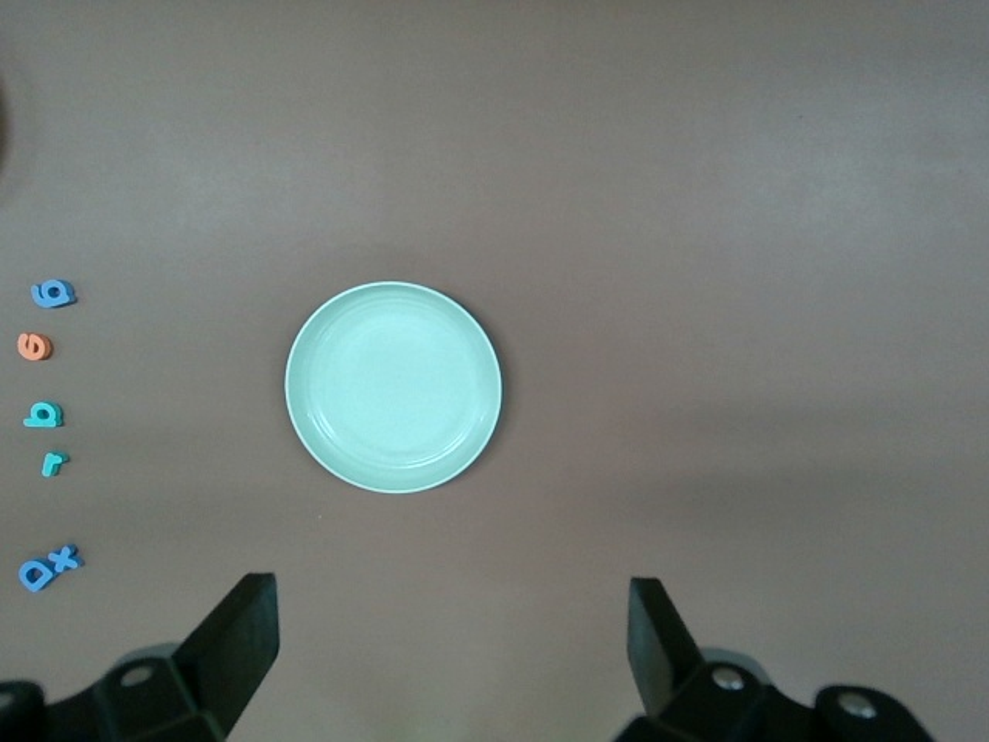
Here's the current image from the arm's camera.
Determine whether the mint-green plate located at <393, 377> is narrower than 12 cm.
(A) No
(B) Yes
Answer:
(A) No
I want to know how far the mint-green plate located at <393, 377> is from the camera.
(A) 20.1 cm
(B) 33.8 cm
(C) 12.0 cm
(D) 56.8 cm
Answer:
(D) 56.8 cm
